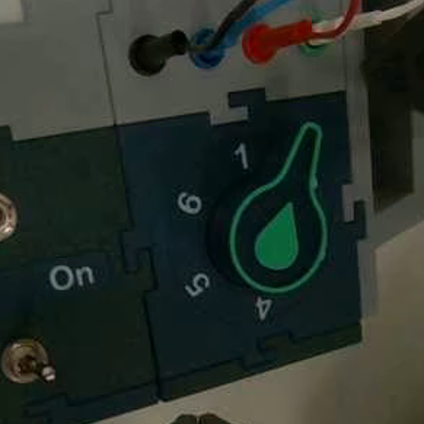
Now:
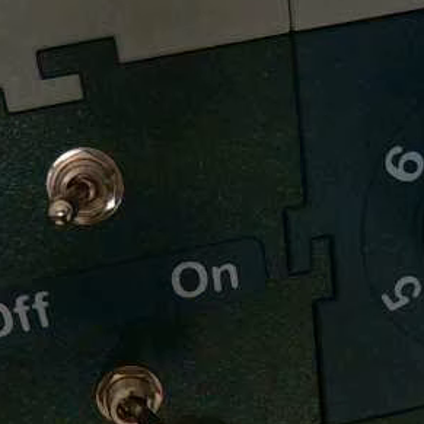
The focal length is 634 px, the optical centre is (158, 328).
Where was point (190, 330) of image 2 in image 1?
[63, 312]
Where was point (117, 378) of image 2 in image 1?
[15, 347]
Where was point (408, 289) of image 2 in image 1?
[201, 282]
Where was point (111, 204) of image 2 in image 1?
[10, 228]
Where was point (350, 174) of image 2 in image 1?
[157, 209]
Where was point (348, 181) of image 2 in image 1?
[157, 213]
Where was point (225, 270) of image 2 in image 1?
[84, 271]
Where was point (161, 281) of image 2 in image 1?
[43, 279]
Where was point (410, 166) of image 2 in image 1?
[193, 204]
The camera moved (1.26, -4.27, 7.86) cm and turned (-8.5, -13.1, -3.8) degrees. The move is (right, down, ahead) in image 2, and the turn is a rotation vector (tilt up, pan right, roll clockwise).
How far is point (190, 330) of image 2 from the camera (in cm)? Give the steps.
Match in image 1: (63, 312)
Lens distortion: small
With the camera's turn undone = (63, 312) rotated by (8.5, 13.1, 3.8) degrees = (213, 215)
Parallax in y = 215 - 330 = -115 px
Pixels from centre = 215 - 328 = -113 px
Depth = (focal length × move down - pixels from centre × move ahead) / parallax = (634 × (-4.27) - (-113) × 7.86) / (-115) = (-2707.18 - (-888.18)) / (-115) = -1819 / (-115) = 15.8 cm
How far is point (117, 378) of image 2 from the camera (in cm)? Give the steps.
Match in image 1: (15, 347)
Lens distortion: small
With the camera's turn undone = (15, 347) rotated by (8.5, 13.1, 3.8) degrees = (164, 248)
Parallax in y = 248 - 378 = -130 px
Pixels from centre = 248 - 328 = -80 px
Depth = (focal length × move down - pixels from centre × move ahead) / parallax = (634 × (-4.27) - (-80) × 7.86) / (-130) = (-2707.18 - (-628.8)) / (-130) = -2078.38 / (-130) = 16.0 cm
